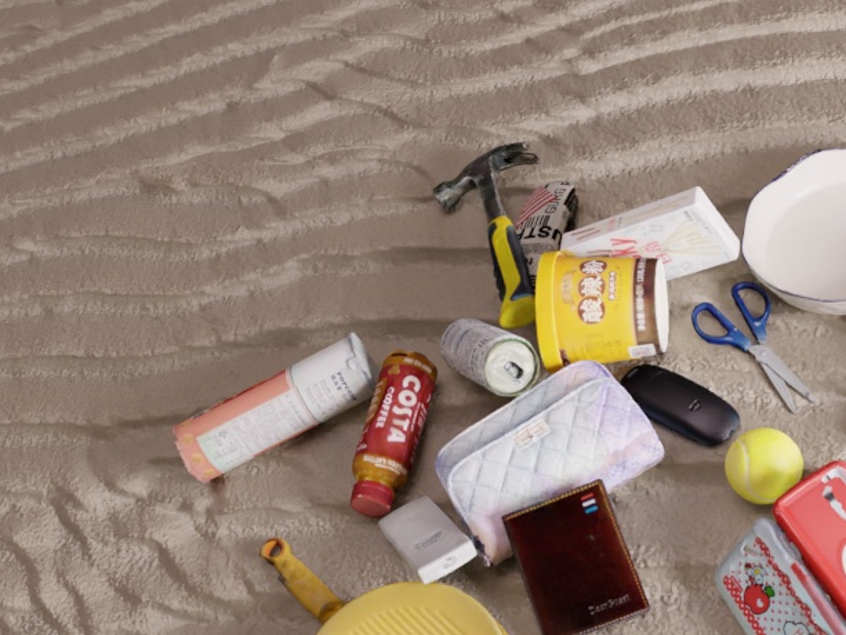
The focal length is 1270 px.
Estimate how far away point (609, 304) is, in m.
1.165
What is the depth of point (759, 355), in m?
1.190
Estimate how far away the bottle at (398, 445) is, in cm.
125.6
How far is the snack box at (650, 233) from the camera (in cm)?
124.2
